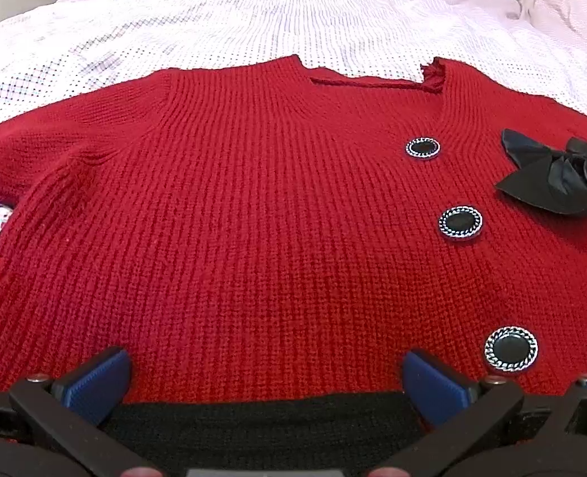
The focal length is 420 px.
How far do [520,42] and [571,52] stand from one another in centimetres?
13.7

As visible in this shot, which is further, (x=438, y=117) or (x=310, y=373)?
(x=438, y=117)

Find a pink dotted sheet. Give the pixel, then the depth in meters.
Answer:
(267,16), 0.561 meters

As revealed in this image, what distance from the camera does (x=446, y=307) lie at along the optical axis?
0.16 m

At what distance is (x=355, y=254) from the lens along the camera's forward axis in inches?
7.13

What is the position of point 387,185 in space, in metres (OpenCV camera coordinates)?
(0.050, -0.028, 0.223)

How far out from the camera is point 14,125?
24.4 centimetres

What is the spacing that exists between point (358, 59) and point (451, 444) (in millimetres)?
416

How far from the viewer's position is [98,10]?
2.275 ft

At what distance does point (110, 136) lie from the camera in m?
0.25

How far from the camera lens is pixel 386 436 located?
116 mm

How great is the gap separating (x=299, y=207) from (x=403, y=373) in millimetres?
98

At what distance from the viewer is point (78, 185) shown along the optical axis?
0.20 m

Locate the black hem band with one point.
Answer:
(267, 432)

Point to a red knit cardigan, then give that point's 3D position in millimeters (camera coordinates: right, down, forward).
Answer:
[244, 240], at (-21, 1, 184)

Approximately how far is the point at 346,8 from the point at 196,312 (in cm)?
69.8

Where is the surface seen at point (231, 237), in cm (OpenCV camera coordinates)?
(-2.7, -0.1, 18.5)

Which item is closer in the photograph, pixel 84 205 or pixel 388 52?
pixel 84 205

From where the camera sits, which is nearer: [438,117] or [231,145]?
[231,145]

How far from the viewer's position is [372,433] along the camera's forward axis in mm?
117

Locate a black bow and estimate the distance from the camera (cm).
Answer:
[571,181], 23.1 cm
